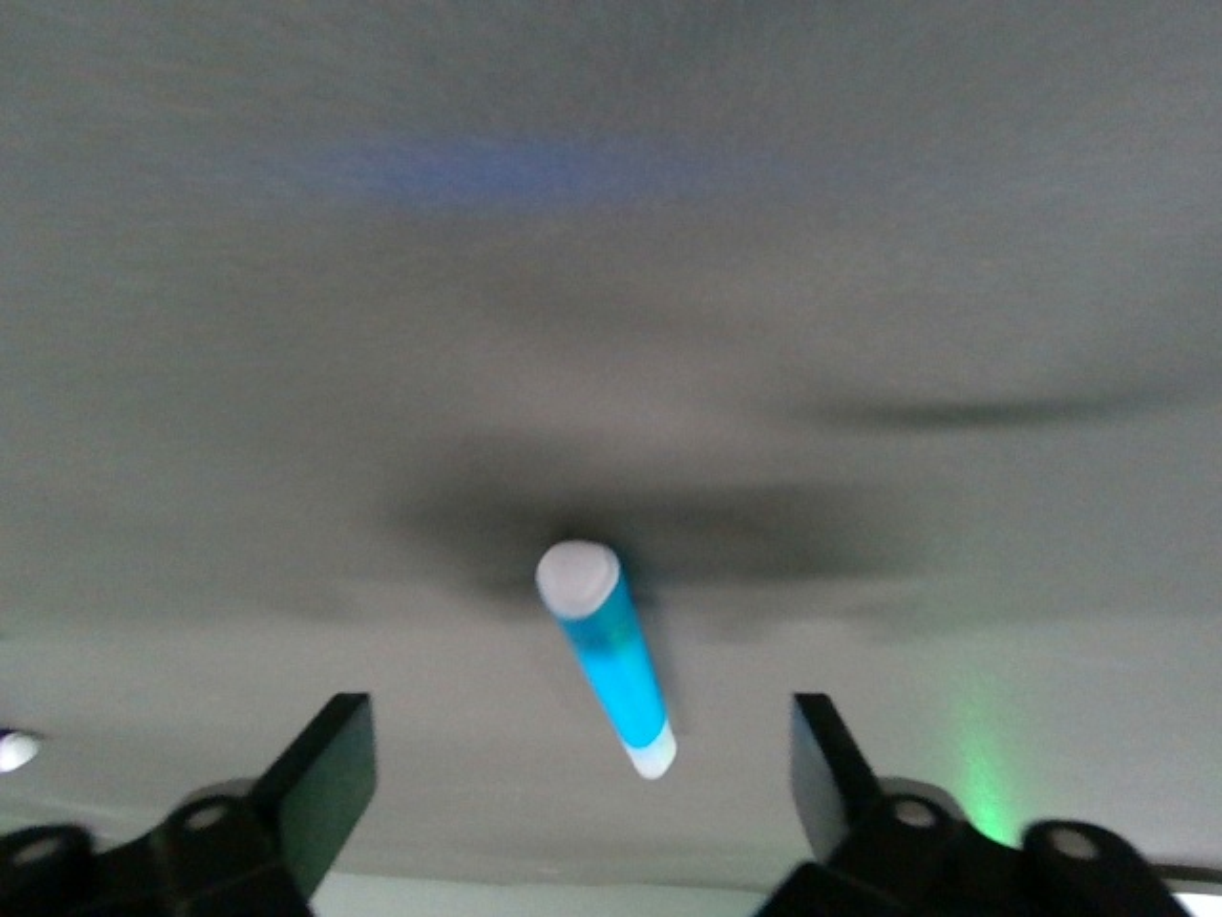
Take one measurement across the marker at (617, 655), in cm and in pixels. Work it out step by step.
Physical size ≈ 1.4 cm
Edges: (585, 672), (644, 642)
Size in pixels = √((644 - 585)² + (672 - 642)²) = 66 px
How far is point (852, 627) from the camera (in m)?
0.17
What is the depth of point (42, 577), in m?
0.17
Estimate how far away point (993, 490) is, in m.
0.12
